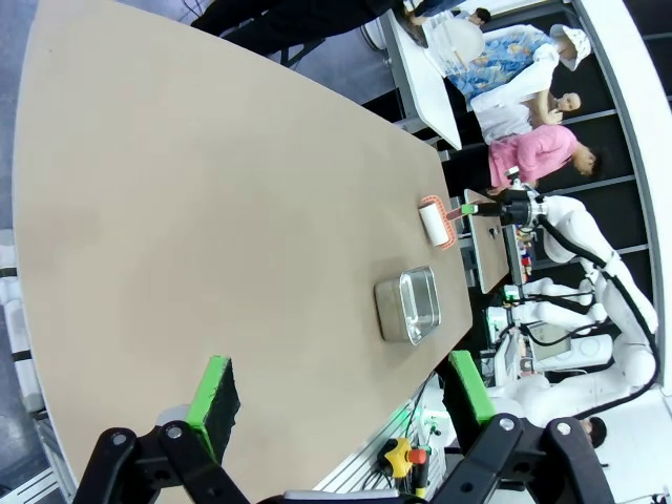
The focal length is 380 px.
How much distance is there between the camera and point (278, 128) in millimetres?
502

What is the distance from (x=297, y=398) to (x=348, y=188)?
1.160 feet

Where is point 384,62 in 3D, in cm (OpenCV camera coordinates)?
(53.9, -212.6, 375.9)

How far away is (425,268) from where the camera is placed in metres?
0.737

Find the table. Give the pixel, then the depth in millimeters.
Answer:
(211, 210), 382 millimeters

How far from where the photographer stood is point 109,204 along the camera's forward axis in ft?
0.930

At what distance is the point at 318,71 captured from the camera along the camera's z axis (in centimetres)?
247.5

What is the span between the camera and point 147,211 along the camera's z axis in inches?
12.47

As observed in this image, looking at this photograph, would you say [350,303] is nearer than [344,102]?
Yes

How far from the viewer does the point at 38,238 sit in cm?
22.5

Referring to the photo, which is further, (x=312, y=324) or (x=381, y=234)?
(x=381, y=234)

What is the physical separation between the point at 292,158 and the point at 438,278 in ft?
1.906

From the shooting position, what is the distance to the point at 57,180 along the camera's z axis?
24.3 cm

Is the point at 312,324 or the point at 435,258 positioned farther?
the point at 435,258

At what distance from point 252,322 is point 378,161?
1.602 feet

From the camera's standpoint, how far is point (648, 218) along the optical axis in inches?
120.60

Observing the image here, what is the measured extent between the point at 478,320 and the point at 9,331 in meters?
2.040

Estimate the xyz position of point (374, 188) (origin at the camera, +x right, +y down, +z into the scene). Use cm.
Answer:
(7.5, -13.4, 72.5)

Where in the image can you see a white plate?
(454, 40)
